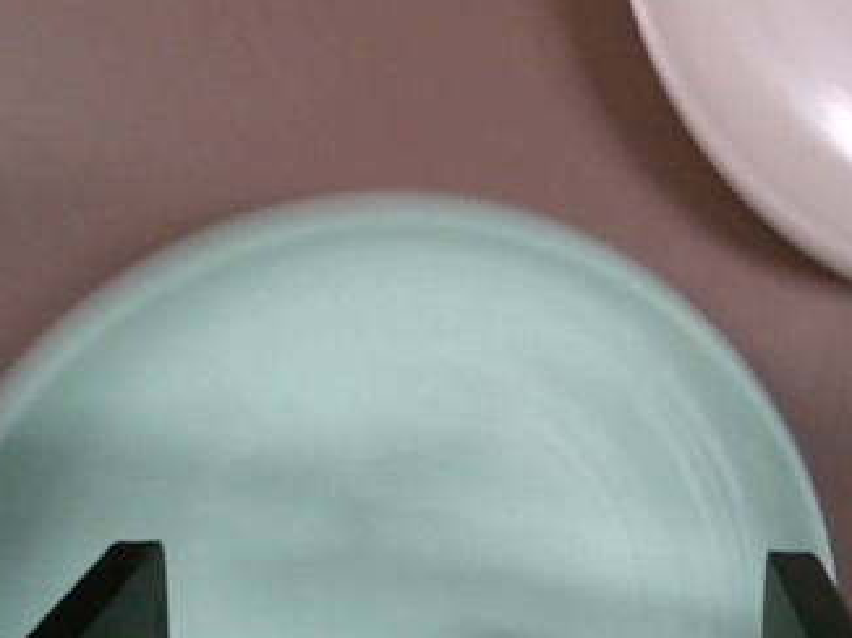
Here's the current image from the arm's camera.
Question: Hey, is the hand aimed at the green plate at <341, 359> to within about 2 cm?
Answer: No

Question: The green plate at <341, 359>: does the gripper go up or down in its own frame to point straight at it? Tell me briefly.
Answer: Move the gripper up.

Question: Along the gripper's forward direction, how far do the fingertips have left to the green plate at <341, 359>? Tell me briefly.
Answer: Estimated 5.7 cm.

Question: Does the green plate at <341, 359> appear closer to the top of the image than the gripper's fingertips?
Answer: Yes.

